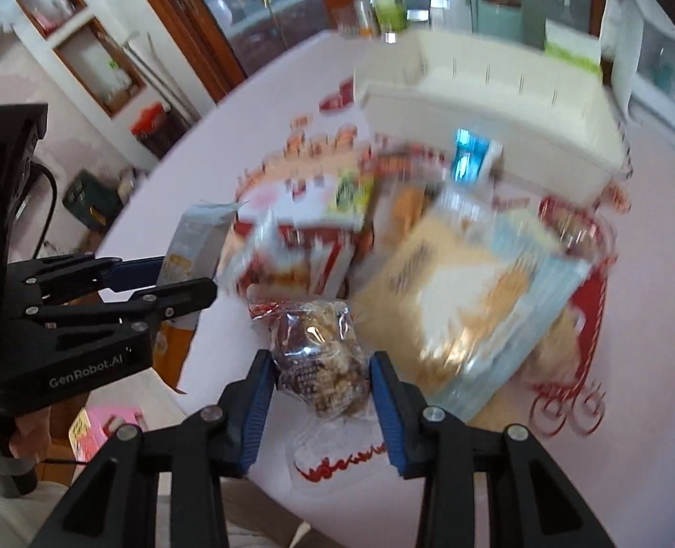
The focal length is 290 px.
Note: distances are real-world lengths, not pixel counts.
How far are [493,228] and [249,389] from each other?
0.179 meters

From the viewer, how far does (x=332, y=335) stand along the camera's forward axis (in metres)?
0.120

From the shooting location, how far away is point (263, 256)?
0.807ft

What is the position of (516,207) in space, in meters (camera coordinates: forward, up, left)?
(0.258, 0.070, -0.188)

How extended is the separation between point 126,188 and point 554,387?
1659 mm

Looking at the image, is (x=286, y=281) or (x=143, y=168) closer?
(x=286, y=281)

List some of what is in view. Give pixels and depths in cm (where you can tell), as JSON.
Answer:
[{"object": "white divided storage box", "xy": [488, 97], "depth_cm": 34.3}, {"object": "blue packet", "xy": [471, 155], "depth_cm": 25.4}, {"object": "clear-wrapped brown nut snack", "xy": [318, 357]}, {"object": "large cake pack", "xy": [459, 307], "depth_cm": 16.9}]

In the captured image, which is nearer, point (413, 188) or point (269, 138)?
point (413, 188)

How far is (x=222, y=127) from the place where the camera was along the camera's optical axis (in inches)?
18.67

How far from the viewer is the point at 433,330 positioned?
17.4 cm

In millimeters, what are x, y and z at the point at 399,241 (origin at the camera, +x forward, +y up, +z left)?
(230, 26, -50)

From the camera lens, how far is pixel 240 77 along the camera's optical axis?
1.030 metres

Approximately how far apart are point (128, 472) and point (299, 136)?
426 millimetres

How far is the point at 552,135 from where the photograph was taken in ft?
0.613

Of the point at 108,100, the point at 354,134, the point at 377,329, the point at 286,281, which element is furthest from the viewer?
the point at 108,100

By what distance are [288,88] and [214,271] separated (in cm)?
49.6

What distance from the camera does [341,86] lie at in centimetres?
43.6

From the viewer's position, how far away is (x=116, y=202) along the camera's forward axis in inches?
44.91
